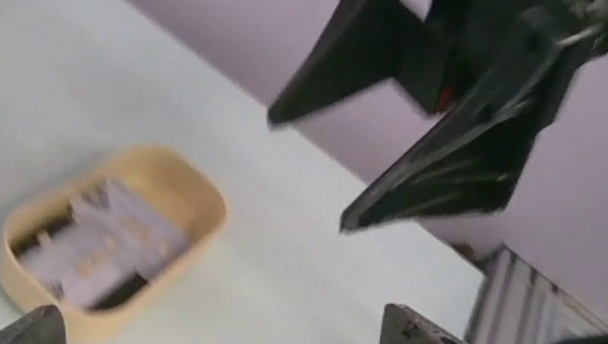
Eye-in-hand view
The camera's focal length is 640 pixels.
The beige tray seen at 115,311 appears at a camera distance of 39.9 cm.
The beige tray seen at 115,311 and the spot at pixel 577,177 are 52.7 cm apart.
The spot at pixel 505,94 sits 27.3 cm from the camera.
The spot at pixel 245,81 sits 80.8 cm from the camera.
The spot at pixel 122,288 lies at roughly 43.7 cm from the camera.
